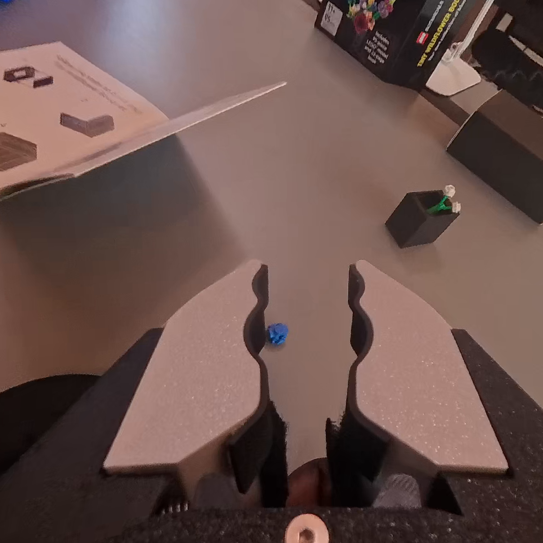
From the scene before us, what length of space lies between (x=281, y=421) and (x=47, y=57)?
0.905 feet

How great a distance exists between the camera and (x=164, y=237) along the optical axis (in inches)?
8.20

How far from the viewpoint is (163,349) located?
89 millimetres

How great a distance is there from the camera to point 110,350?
166 mm

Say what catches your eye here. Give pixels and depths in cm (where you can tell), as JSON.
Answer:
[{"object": "open instruction booklet", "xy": [22, 118], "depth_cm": 22.6}, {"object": "dark block", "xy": [517, 165], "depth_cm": 31.9}, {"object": "grey table", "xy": [489, 347]}, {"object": "small black cube pot", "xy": [419, 218], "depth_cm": 23.5}]

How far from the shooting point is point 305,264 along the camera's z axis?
0.223m

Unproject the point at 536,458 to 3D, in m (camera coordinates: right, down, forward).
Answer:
(0.047, 0.034, 0.058)

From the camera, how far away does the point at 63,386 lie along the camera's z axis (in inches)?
5.46

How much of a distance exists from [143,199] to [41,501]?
0.180m

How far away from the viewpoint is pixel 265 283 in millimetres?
122

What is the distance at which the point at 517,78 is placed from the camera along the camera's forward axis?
1398 mm

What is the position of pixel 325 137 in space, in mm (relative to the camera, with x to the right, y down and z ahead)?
(48, -112, 310)

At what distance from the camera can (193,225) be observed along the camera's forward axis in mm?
218
